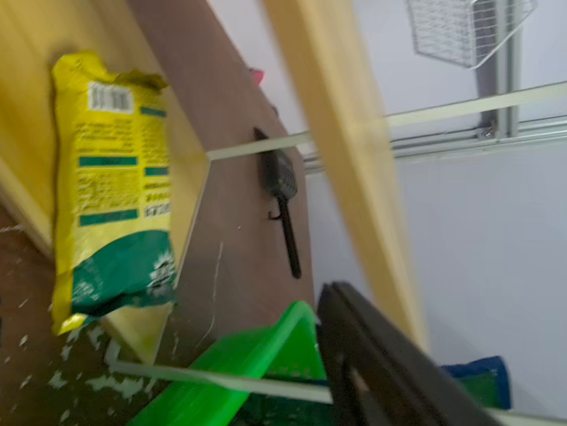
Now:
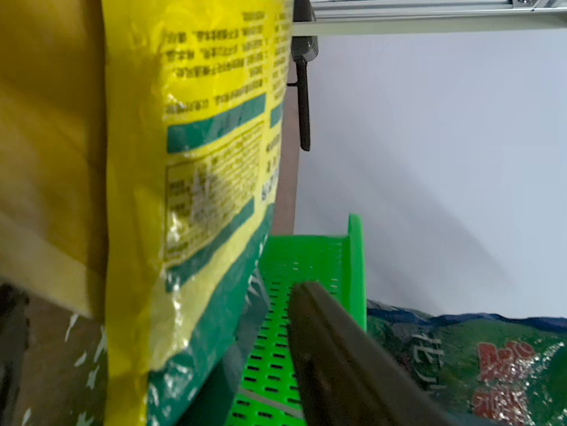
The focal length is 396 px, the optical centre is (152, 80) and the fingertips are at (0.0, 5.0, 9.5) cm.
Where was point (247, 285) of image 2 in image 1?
[151, 266]
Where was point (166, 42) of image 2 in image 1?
[77, 127]
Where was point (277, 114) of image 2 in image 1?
[152, 172]
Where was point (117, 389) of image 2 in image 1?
[60, 278]
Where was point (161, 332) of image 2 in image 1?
[76, 247]
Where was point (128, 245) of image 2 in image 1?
[64, 206]
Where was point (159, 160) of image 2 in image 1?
[74, 169]
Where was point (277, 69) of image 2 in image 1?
[147, 148]
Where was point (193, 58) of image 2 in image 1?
[87, 132]
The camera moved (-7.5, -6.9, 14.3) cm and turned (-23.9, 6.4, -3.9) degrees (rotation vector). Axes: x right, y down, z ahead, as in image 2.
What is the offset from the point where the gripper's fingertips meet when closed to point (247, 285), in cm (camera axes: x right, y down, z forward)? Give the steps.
Match in image 1: (151, 266)
Lens distortion: small
Without the rotation = (151, 266) rotated by (23.9, -6.4, 3.9) degrees = (102, 87)
Parallax in y = 87 − 285 = -198 px
Pixels from centre = 87 − 80 = 7 px
Depth = (focal length × move down − pixels from centre × move ahead) ÷ parallax = (396 × (-6.9) − 7 × 14.3) ÷ (-198) = (-2732.4 − 100.1) ÷ (-198) = -2832.5 ÷ (-198) = 14.3 cm
Right of the camera ≈ 3.4 cm
Down from the camera ≈ 7.0 cm
Offset = (right, down, depth) − fingertips = (3.4, 7.0, 14.3) − (0.0, 5.0, 9.5) = (3.4, 2.0, 4.8) cm
Between the fingers? no
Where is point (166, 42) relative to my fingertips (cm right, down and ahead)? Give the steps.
Match in image 1: (77, 127)
Lens distortion: small
Without the rotation = (77, 127) rotated by (23.9, -6.4, 3.9) degrees = (28, -51)
Parallax in x = 28 − 166 = -138 px
Pixels from centre = 28 − 152 = -124 px
Depth = (focal length × move right − pixels from centre × move ahead) ÷ parallax = (396 × (-7.5) − (-124) × 14.3) ÷ (-138) = (-2970 − (-1773.2)) ÷ (-138) = -1196.8 ÷ (-138) = 8.7 cm
Right of the camera = (x − centre x) × depth ÷ focal length = (166 − 152) × 8.7 ÷ 396 = 0.3 cm
Down from the camera = (y − centre y) × depth ÷ focal length = (42 − 80) × 8.7 ÷ 396 = -0.8 cm
Offset = (right, down, depth) − fingertips = (0.3, -0.8, 8.7) − (0.0, 5.0, 9.5) = (0.3, -5.8, -0.8) cm
Between the fingers? no
